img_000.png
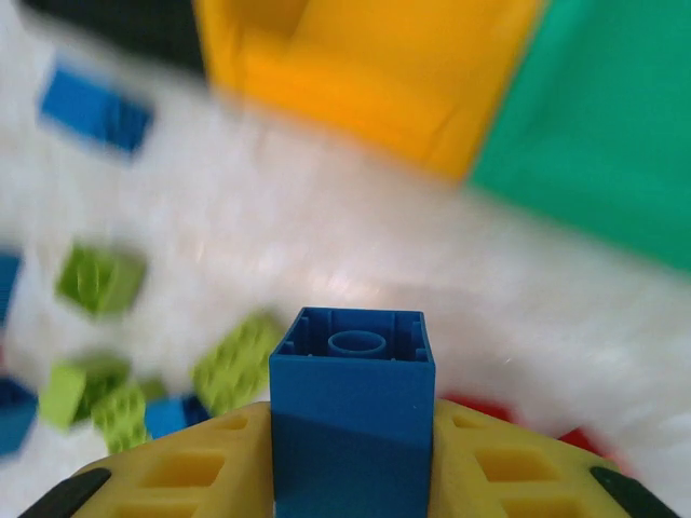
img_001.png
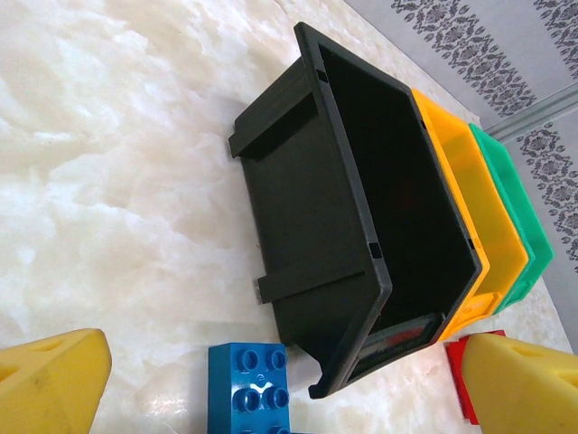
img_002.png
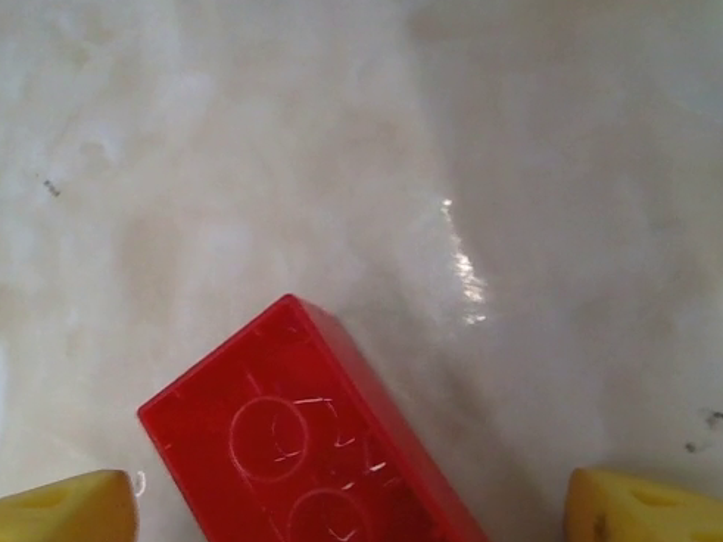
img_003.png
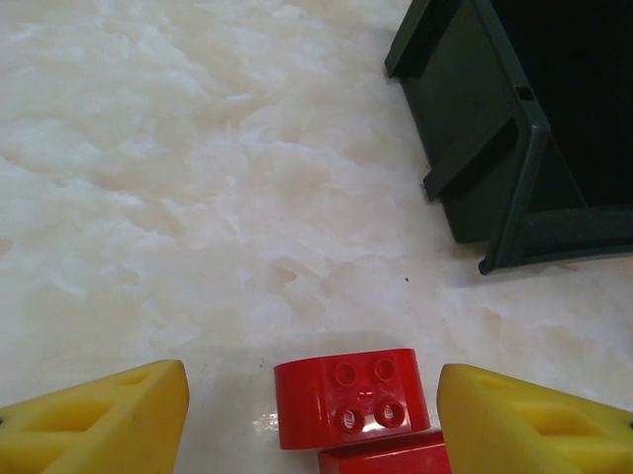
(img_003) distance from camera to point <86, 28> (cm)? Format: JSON {"answer_cm": 21.7}
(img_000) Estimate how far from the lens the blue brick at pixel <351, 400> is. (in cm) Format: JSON {"answer_cm": 8.1}
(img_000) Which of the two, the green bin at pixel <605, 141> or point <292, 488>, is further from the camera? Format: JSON {"answer": "green bin at pixel <605, 141>"}
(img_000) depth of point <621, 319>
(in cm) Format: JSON {"answer_cm": 18.4}
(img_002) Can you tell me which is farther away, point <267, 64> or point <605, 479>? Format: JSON {"answer": "point <267, 64>"}
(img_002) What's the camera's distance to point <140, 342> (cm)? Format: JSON {"answer_cm": 11.8}
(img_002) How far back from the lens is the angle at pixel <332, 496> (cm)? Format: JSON {"answer_cm": 8.3}
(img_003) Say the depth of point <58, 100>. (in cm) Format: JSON {"answer_cm": 19.5}
